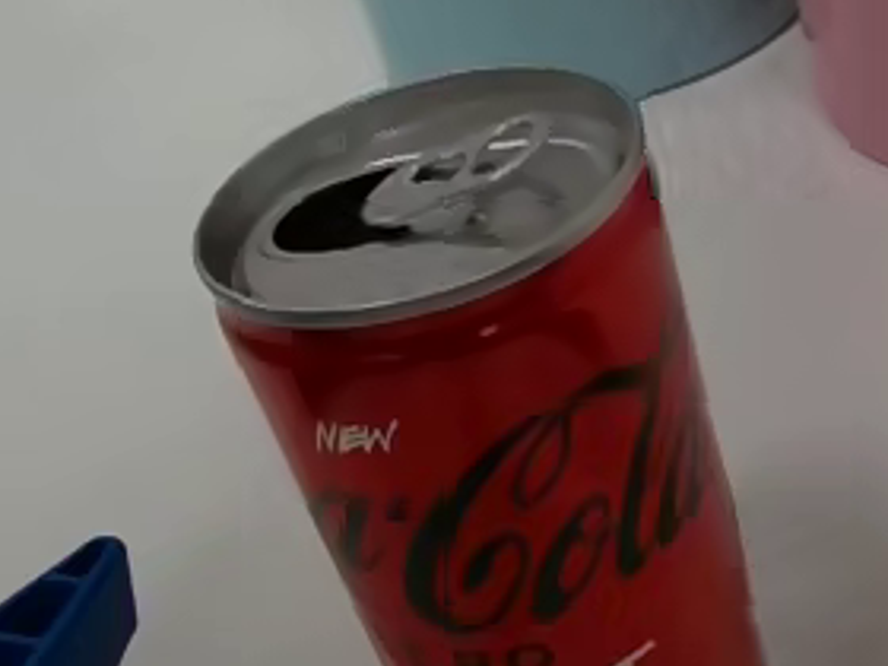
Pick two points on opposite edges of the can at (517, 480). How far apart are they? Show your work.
True span ≈ 4.8 cm
Opposite edges: (322, 532), (711, 429)
Apparent span = √((711 − 322)² + (532 − 429)²) = 402 px
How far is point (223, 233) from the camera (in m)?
0.143
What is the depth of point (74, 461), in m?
0.287
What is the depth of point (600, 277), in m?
0.128
